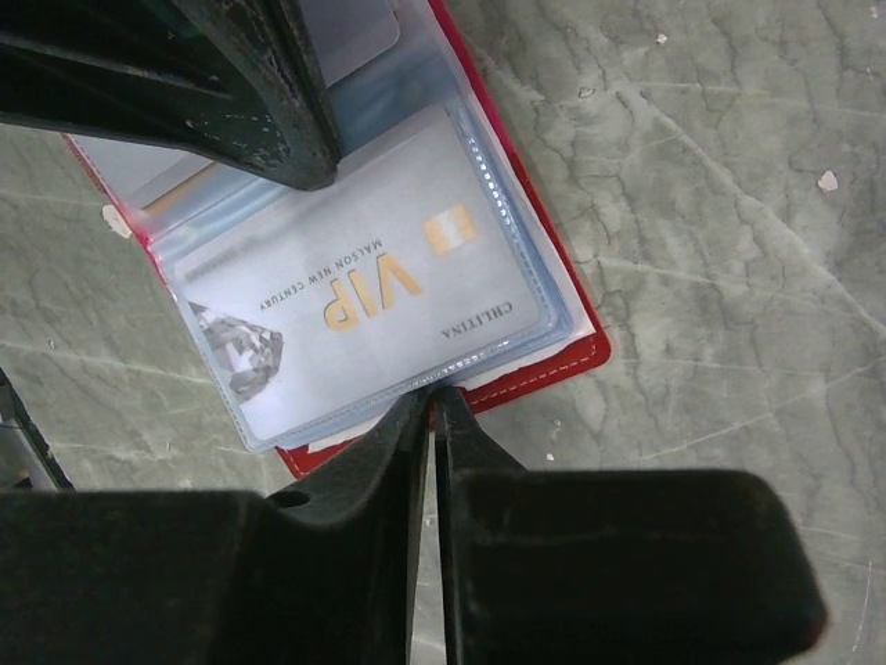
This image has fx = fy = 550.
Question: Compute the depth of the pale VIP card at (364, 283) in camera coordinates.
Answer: ~5.2 inches.

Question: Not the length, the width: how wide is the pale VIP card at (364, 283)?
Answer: ~2.0 inches.

